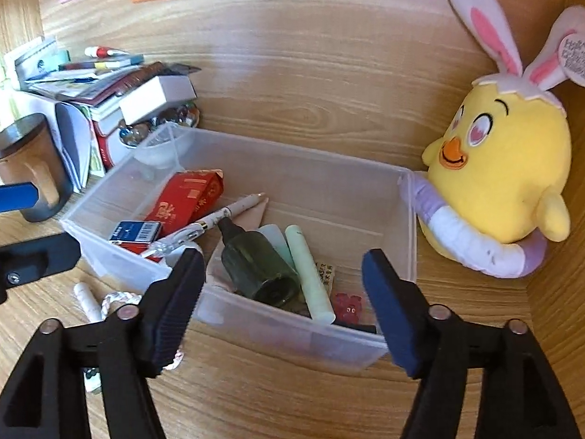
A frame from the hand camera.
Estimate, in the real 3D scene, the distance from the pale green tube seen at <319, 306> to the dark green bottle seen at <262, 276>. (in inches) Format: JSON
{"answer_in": 1.7}
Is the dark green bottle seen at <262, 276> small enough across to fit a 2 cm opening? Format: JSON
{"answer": false}
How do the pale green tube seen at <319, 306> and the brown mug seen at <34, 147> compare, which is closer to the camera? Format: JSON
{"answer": "pale green tube"}
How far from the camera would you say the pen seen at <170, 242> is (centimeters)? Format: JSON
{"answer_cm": 21.7}
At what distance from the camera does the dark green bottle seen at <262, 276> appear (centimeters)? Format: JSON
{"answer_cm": 18.6}
